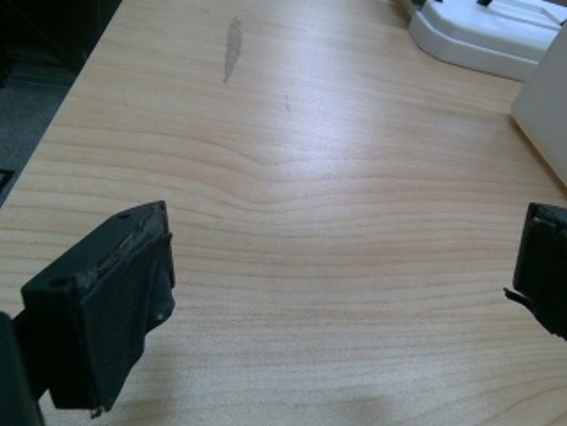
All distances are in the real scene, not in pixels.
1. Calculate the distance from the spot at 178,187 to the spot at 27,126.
About 125.9 centimetres apart.
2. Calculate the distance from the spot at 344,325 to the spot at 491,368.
About 5.9 centimetres apart.
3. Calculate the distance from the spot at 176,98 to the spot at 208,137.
About 3.7 centimetres apart.
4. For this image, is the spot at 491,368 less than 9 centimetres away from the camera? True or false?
false
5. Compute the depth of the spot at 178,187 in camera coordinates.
It's roughly 17.3 centimetres from the lens.
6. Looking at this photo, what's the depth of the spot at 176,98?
Maybe 21.7 centimetres.
